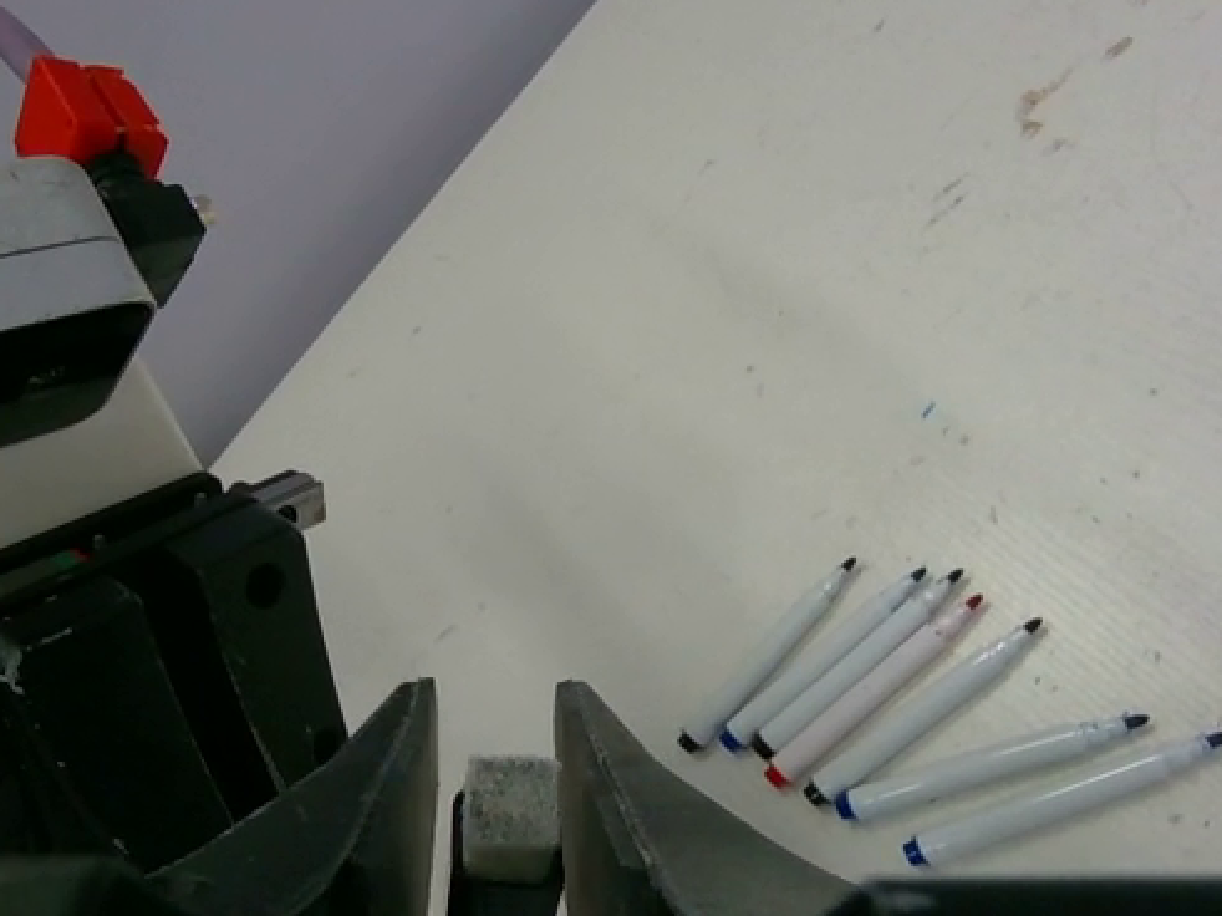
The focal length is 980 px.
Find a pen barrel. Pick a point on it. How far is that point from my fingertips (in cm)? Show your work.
Where the fingertips would meet: pixel (493, 656), depth ≈ 14.9 cm
Pen barrel: pixel (961, 772), depth ≈ 28.4 cm
Forward = object depth - fingertip depth = 28.4 - 14.9 = 13.5 cm
Right of the fingertips ≈ 13.5 cm
Down from the fingertips ≈ 5.1 cm
Straight-line distance = sqrt(forward^2 + right^2 + down^2) = sqrt(13.5^2 + 13.5^2 + 5.1^2) = 19.8 cm
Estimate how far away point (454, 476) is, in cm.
48.7
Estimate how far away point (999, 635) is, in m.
0.297
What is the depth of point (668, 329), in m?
0.433
